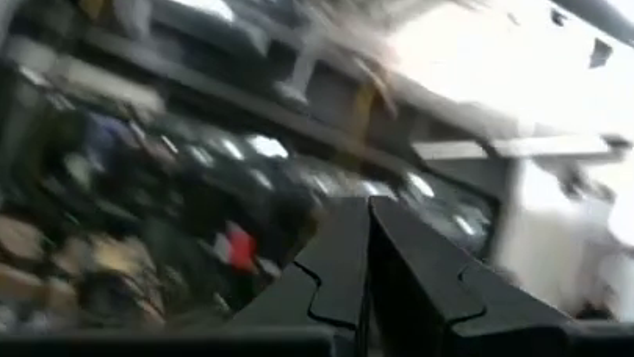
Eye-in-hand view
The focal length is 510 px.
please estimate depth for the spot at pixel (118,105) 11.3 feet
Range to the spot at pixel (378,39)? 12.0 feet
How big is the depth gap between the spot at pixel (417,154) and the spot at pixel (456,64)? 2.2 feet
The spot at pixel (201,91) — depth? 12.8 feet
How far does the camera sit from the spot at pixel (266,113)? 13.3 feet
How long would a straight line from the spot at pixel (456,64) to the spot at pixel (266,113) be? 4.9 feet
